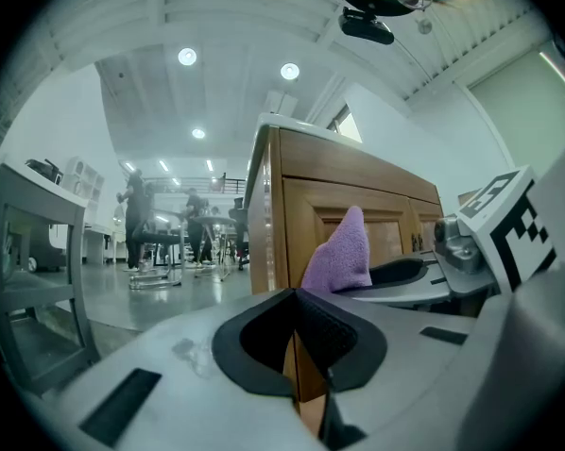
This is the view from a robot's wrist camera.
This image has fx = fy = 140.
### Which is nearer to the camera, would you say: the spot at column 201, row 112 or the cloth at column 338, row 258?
The cloth at column 338, row 258.

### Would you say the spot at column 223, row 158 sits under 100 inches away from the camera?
No.

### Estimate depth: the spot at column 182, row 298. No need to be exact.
Approx. 76 centimetres.

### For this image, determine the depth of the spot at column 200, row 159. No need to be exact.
Approx. 564 centimetres.

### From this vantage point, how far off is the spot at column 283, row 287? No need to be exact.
Approx. 13 centimetres.

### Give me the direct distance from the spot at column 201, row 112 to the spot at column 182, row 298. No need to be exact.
Approx. 597 centimetres.

